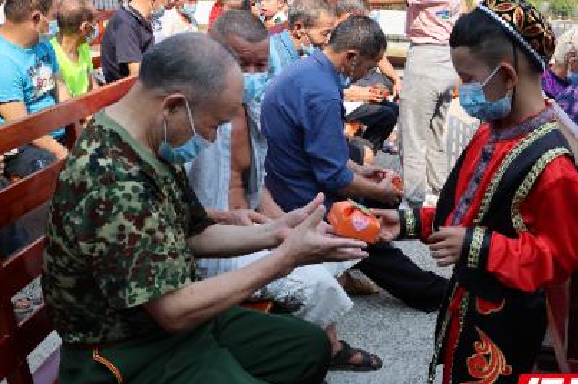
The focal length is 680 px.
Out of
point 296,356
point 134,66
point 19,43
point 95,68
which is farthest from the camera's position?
point 95,68

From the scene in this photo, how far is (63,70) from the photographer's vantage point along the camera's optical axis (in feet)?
17.6

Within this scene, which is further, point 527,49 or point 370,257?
point 370,257

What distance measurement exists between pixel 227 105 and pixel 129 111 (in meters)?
0.29

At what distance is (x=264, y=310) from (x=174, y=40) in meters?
1.29

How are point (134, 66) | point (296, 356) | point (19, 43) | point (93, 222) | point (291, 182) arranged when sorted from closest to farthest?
1. point (93, 222)
2. point (296, 356)
3. point (291, 182)
4. point (19, 43)
5. point (134, 66)

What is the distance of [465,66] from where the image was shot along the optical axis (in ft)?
6.83

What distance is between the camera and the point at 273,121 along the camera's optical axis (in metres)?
3.53

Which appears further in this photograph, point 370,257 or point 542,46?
point 370,257

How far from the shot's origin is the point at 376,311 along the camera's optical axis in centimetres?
404

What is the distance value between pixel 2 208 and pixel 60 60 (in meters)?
3.42

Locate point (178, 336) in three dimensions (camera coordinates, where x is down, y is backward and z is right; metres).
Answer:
(0.44, -2.13, -0.34)

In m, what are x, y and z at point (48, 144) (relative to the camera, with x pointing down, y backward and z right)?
(-0.28, -4.10, -1.42)

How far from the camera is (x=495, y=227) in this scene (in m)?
2.06

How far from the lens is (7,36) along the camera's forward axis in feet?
14.5

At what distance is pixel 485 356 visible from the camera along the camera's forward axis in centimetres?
209

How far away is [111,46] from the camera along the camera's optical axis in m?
5.78

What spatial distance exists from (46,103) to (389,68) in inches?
150

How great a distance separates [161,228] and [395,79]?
5.60 meters

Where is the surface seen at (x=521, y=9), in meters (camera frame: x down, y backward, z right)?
(-0.55, -2.00, 0.69)

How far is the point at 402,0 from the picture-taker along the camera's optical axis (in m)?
5.00

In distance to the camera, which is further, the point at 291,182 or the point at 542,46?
the point at 291,182

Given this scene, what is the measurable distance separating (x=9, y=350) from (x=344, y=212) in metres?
1.17
